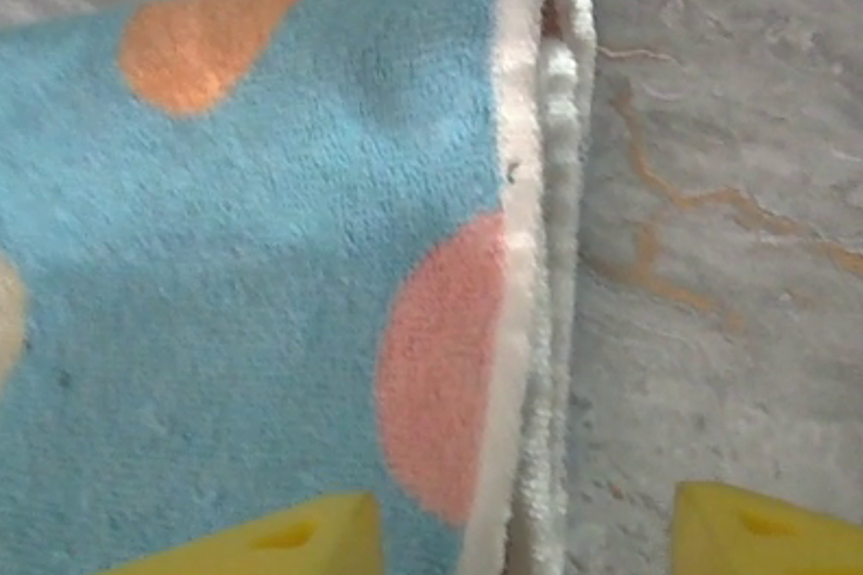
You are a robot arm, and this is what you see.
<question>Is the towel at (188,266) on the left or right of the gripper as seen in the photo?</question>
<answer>left</answer>
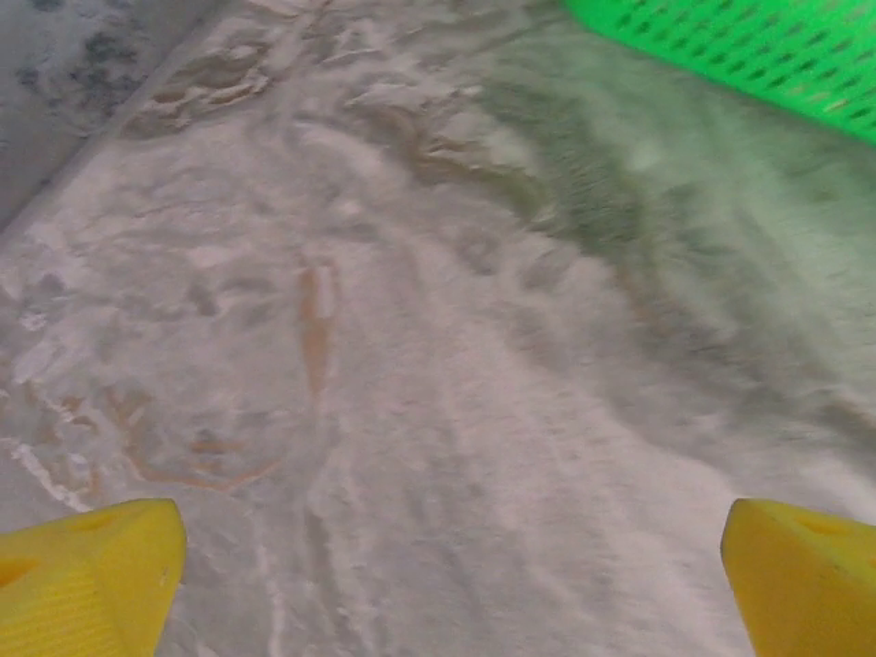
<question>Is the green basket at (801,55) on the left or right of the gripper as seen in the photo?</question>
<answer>right</answer>
